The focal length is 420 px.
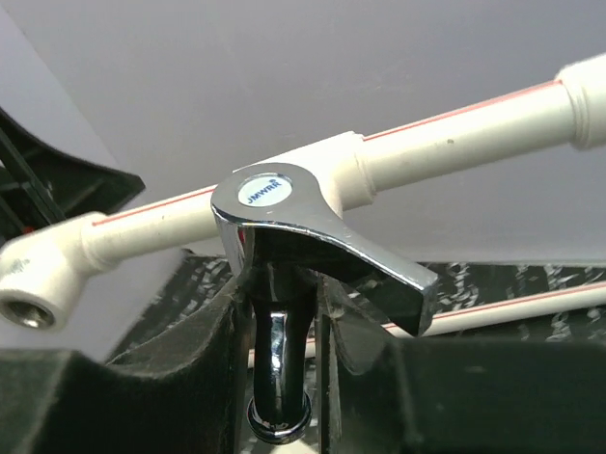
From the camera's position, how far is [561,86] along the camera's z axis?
0.156 meters

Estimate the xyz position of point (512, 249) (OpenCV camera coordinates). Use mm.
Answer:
(301, 32, 595)

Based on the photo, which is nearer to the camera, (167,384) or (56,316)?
(167,384)

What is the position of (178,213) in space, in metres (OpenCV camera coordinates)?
(-0.061, -0.007, 0.204)

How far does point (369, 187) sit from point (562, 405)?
0.152 m

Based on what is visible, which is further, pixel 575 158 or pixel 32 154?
pixel 575 158

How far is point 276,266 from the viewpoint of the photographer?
110 mm

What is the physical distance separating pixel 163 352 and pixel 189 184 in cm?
77.2

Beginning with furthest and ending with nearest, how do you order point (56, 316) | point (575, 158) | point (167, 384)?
point (575, 158) → point (56, 316) → point (167, 384)

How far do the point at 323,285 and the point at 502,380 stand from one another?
0.308 feet

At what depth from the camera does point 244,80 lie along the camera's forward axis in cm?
61.4

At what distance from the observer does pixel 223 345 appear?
8.8 centimetres

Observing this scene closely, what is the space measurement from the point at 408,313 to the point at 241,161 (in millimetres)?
648

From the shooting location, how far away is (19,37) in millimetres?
716

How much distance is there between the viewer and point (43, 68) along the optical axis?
744mm

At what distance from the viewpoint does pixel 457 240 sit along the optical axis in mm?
627

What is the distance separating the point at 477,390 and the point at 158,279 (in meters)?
0.976

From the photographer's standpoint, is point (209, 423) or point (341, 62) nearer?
point (209, 423)

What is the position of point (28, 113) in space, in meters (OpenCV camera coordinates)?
(-0.474, -0.197, 0.720)

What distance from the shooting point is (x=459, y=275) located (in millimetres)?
611

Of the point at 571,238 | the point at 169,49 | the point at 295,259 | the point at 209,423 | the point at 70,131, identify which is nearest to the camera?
the point at 209,423

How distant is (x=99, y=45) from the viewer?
0.678 meters

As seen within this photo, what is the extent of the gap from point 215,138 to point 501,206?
0.459 m
